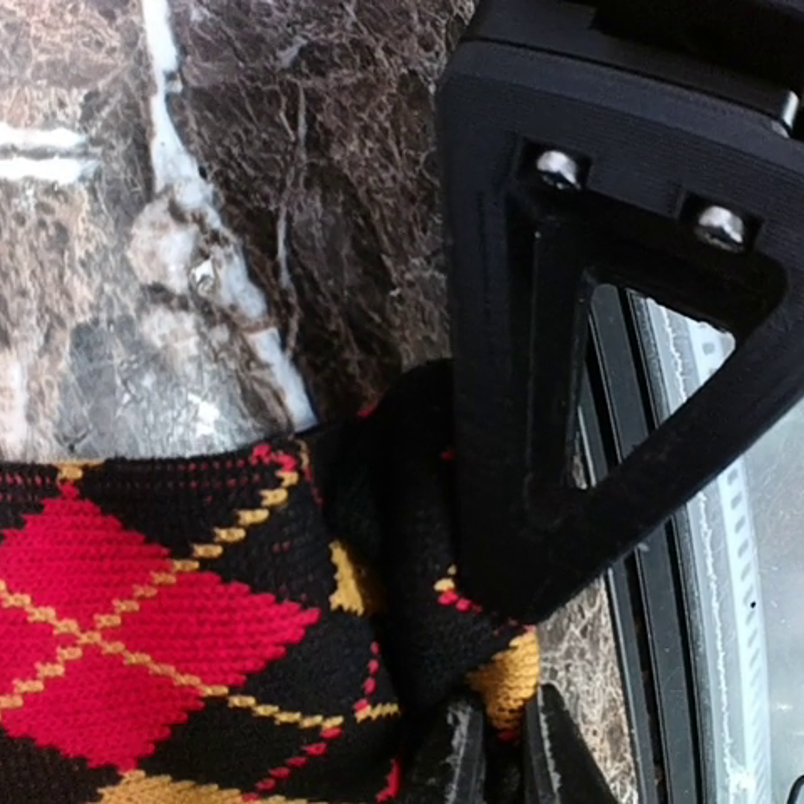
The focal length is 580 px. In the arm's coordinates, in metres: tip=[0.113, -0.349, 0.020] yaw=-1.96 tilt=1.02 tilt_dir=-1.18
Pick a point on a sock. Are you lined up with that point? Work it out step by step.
Sock: at (119, 622)
Spot straight below the gripper: (453, 697)
Error right in the picture: about -0.062 m
Error up in the picture: about 0.020 m
Picture right, in the arm's axes = (cos(yaw), sin(yaw)) = (cos(-1.96), sin(-1.96)) = (-0.379, -0.925)
Picture up, in the arm's axes = (-sin(yaw), cos(yaw)) = (0.925, -0.379)
Move = error right * picture right + error up * picture up = -0.062 * (-0.379, -0.925) + 0.020 * (0.925, -0.379) = (0.042, 0.050) m
Target = tip + move = (0.113, -0.349) + (0.042, 0.050) = (0.155, -0.299) m
Distance to move = sqrt(0.042^2 + 0.050^2) = 0.065 m
Lined up (within 0.02 m)? 0.065 >= 0.02, so no
